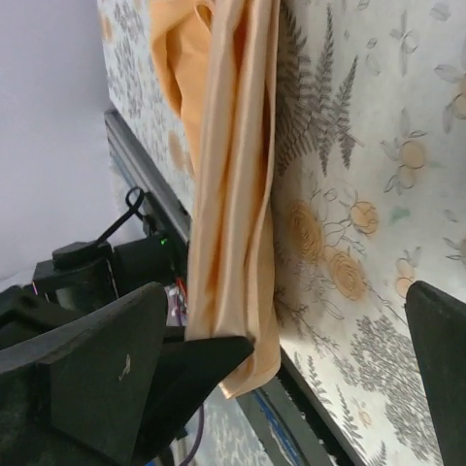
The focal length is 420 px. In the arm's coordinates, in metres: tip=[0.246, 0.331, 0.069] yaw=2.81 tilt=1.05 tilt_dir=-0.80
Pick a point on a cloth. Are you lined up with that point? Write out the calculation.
Cloth: pixel (211, 41)
Spot straight below the gripper: (413, 242)
Error right in the picture ~ -0.104 m
Error up in the picture ~ 0.077 m
Picture right, in the arm's axes = (cos(yaw), sin(yaw)) = (cos(2.81), sin(2.81)) = (-0.946, 0.326)
Picture up, in the arm's axes = (-sin(yaw), cos(yaw)) = (-0.326, -0.946)
Move = error right * picture right + error up * picture up = -0.104 * (-0.946, 0.326) + 0.077 * (-0.326, -0.946) = (0.073, -0.107) m
Goal = tip + move = (0.246, 0.331) + (0.073, -0.107) = (0.319, 0.224) m
Distance to move = sqrt(0.073**2 + (-0.107)**2) = 0.130 m
Lined up (within 0.02 m)? 0.130 >= 0.02, so no
